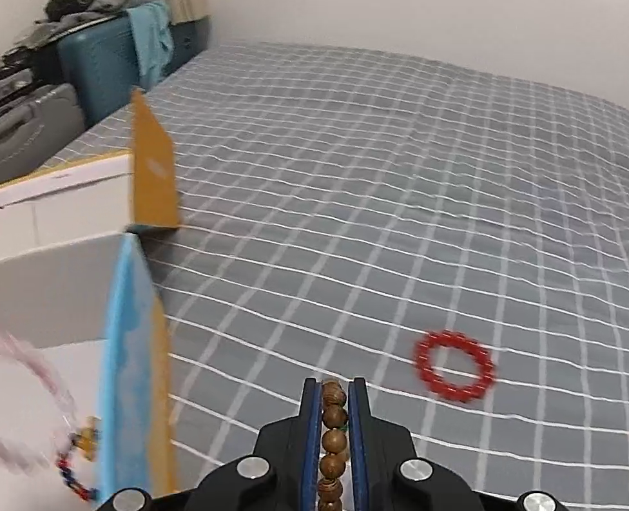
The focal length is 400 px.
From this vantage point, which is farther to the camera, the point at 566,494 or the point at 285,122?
the point at 285,122

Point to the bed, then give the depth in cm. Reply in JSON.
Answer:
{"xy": [457, 197], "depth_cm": 55.0}

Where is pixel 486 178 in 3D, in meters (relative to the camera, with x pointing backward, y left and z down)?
(-0.589, -0.273, -0.128)

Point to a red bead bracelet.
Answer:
(454, 368)

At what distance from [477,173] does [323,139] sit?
27.8 cm

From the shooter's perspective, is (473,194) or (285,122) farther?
(285,122)

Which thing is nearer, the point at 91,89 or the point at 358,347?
the point at 358,347

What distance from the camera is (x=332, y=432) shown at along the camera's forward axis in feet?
0.355

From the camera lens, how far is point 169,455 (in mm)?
261

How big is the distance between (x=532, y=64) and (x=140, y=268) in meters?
1.029

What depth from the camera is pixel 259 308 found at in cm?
38.6

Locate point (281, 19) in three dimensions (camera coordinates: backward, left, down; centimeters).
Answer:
(-104.3, 10.7, -71.5)

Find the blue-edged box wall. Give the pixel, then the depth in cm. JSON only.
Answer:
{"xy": [129, 377], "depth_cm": 22.1}

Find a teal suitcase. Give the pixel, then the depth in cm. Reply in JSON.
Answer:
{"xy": [103, 62], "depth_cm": 83.9}

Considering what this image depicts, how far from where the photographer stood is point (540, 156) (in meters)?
0.659

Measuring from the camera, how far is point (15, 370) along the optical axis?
12.53 inches

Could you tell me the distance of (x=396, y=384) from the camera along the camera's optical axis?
1.040 ft

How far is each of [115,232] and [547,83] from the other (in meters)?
1.052

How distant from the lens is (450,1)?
83.7 centimetres

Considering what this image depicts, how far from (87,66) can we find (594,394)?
1.165 meters

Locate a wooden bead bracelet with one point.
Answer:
(333, 455)

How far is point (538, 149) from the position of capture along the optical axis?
67.7 centimetres
